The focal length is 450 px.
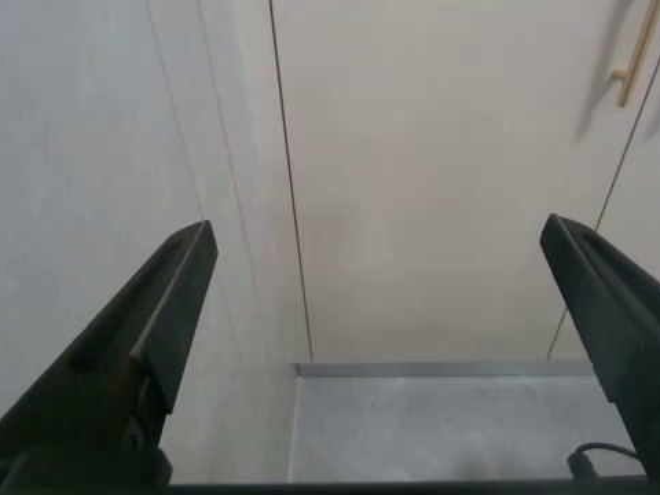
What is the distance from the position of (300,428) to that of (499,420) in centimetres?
36.3

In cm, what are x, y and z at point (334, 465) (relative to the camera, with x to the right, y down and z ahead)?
(0.9, 36.5, 73.9)

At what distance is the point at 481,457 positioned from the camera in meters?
0.745

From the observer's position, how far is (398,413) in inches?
31.81

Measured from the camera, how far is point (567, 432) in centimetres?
77.3

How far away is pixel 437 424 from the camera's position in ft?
2.596

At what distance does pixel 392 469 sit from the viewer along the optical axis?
2.401 feet

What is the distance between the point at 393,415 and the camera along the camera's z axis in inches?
31.72

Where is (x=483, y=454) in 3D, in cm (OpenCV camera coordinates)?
(26.5, 35.7, 74.9)

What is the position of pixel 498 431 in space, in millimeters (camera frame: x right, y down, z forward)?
(303, 330, 780)

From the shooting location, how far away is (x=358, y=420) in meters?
0.799

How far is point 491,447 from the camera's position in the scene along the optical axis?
2.484 ft

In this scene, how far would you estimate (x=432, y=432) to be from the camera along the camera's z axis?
781 millimetres

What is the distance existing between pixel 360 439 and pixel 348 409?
2.38 inches
